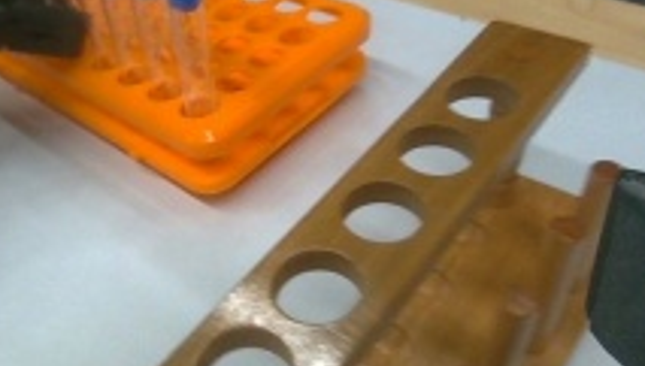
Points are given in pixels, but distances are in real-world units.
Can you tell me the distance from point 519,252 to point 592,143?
0.304ft

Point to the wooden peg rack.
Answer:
[422,161]

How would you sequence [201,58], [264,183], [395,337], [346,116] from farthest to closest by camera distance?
[346,116] → [264,183] → [201,58] → [395,337]

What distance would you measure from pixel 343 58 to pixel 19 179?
0.18 meters

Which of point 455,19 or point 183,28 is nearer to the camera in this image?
point 183,28

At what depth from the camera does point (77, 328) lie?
0.26m

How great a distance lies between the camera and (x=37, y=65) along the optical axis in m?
0.34

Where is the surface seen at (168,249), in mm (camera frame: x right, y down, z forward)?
(-70, 30, 290)

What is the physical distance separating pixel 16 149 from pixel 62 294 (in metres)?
0.12

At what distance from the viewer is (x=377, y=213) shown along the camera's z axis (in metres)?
0.30

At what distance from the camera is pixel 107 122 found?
12.76 inches

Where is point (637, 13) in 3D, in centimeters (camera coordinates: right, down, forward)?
(19.3, -10.7, 44.2)

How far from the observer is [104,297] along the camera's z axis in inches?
10.69

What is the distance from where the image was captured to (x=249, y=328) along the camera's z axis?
160 millimetres

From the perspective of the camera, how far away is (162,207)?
31.0cm

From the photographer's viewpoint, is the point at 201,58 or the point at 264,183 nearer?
the point at 201,58

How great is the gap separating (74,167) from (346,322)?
22.3 cm

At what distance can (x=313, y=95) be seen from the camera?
0.33 m
